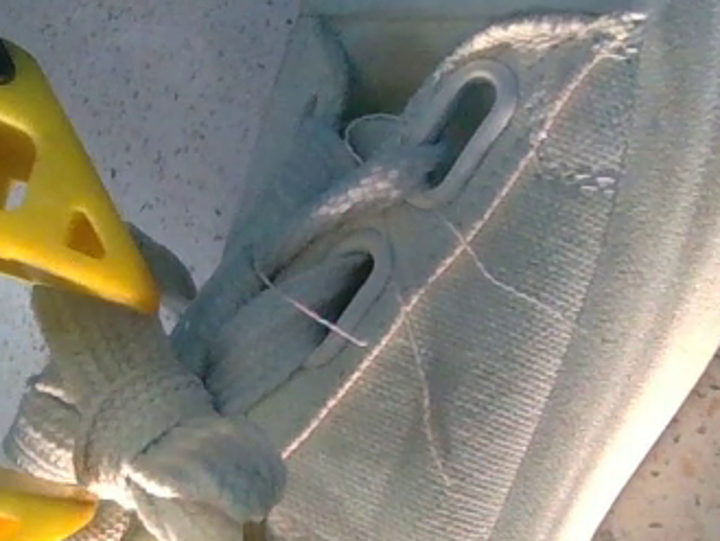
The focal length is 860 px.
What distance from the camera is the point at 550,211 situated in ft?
0.417

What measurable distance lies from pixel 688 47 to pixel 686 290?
0.035m

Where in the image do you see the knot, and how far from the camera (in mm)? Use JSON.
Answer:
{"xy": [180, 452], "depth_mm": 114}

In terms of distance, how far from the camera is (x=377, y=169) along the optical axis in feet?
0.432

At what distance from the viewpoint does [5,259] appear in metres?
0.103

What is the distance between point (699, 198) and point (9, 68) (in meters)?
0.096

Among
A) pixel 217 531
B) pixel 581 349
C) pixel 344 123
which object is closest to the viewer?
pixel 217 531

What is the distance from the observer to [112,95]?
0.989 ft

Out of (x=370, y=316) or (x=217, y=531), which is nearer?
(x=217, y=531)

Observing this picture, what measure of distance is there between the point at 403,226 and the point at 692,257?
4.2cm

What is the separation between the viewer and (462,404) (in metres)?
0.127

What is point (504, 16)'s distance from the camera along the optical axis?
0.132m

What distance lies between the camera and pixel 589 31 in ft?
0.412

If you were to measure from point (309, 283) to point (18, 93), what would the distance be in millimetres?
52

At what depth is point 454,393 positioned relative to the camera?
127mm

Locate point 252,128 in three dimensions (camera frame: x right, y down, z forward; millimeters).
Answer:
(-31, -41, 247)

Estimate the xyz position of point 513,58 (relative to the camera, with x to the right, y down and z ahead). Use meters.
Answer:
(0.022, -0.031, 0.129)

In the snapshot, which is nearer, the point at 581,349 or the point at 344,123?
the point at 581,349
